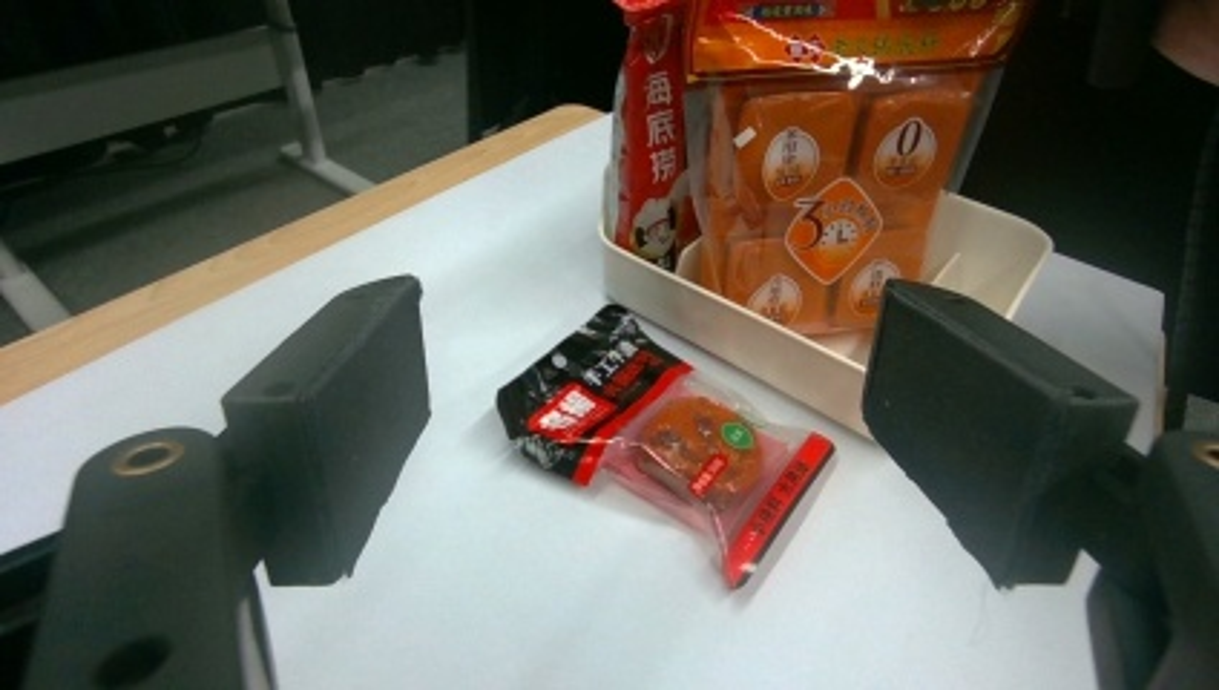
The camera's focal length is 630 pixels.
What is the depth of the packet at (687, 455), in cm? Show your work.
Actual span ≈ 15.1 cm
Endpoints: (539, 360), (786, 518)
Span in pixels = sqrt((786 - 539)^2 + (518 - 360)^2) = 293 px
Depth = focal length * actual span / span in pixels = 630 * 15.1 / 293 = 32.5 cm
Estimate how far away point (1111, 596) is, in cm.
6.6
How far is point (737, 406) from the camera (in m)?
0.34
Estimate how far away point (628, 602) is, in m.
0.27
